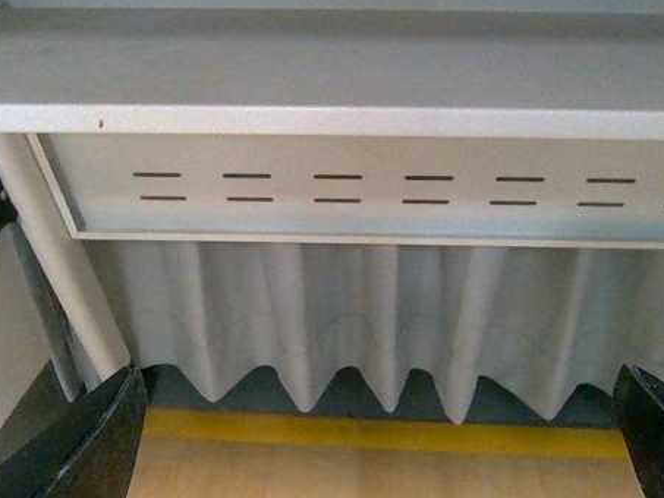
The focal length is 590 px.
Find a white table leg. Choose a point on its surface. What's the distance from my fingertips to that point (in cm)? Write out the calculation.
Where the fingertips would meet: pixel (369, 371), depth ≈ 10.2 cm
White table leg: pixel (56, 257), depth ≈ 55.2 cm
Forward = object depth − fingertip depth = 55.2 − 10.2 = 45.0 cm
Right of the fingertips ≈ -25.7 cm
Down from the fingertips ≈ -1.3 cm
Distance = √(forward² + right² + down²) = √(45.0² + (-25.7)² + (-1.3)²) = 51.8 cm
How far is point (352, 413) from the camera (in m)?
0.814
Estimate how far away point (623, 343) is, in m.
0.738
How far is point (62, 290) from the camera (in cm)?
56.2
